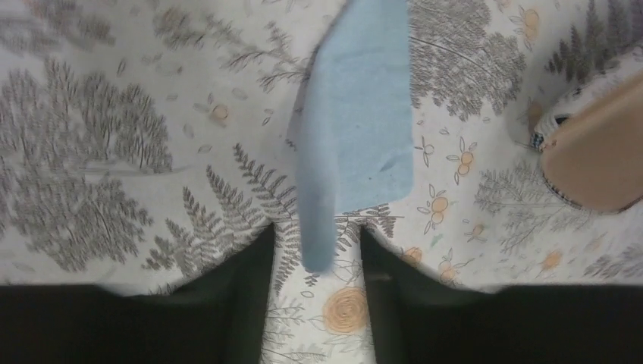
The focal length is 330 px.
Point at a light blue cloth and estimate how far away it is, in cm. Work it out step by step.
Pixel: (353, 140)
Opposite edges: (298, 136), (411, 136)
Apparent size = 411 - 298 = 113 px
Actual size: about 7.2 cm
Depth = focal length * actual size / apparent size = 330 * 7.2 / 113 = 21.0 cm
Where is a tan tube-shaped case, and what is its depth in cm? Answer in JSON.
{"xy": [592, 151], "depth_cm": 21.8}
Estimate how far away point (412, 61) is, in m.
0.19
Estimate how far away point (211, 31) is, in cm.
16.2
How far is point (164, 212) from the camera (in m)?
0.18
